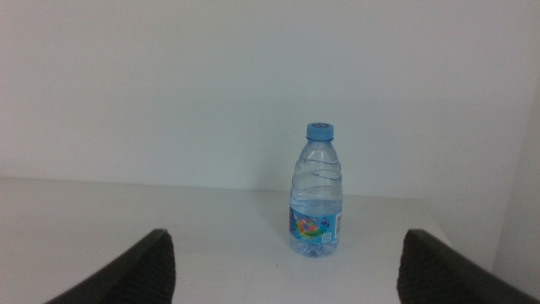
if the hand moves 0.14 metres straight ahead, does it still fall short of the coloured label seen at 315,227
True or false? true
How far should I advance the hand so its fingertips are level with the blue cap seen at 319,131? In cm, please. 31.9 centimetres
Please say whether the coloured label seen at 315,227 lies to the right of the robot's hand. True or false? true
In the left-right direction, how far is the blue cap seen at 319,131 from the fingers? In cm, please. right 4.9 centimetres
